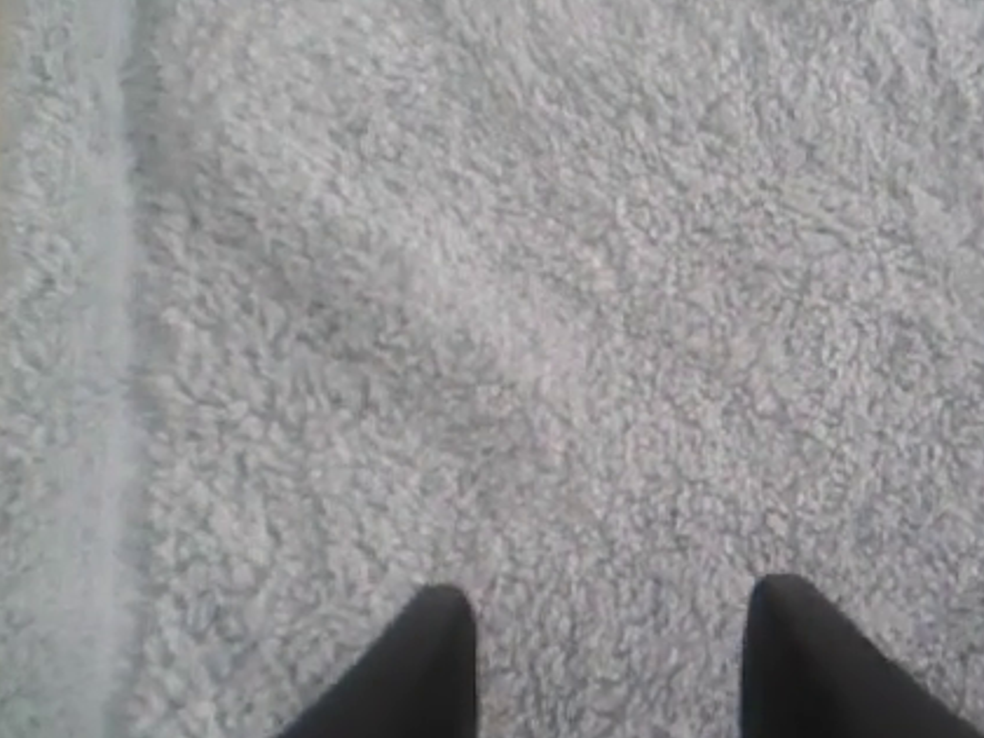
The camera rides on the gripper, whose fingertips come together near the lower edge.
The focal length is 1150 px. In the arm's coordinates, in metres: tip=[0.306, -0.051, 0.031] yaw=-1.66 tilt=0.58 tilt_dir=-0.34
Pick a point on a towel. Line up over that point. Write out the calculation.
Towel: pixel (687, 251)
Where the gripper would land: (575, 698)
Error right in the image ≈ 0.018 m
Error up in the image ≈ 0.069 m
Image right, in the arm's axes = (cos(yaw), sin(yaw)) = (cos(-1.66), sin(-1.66)) = (-0.089, -0.996)
Image up, in the arm's axes = (-sin(yaw), cos(yaw)) = (0.996, -0.089)
Move = error right · image right + error up · image up = 0.018 · (-0.089, -0.996) + 0.069 · (0.996, -0.089) = (0.067, -0.024) m
Goal = tip + move = (0.306, -0.051) + (0.067, -0.024) = (0.373, -0.075) m
Length of the move = √(0.067² + (-0.024)²) = 0.071 m
Lined up before moving (within 0.02 m)? 0.071 ≥ 0.02, so no
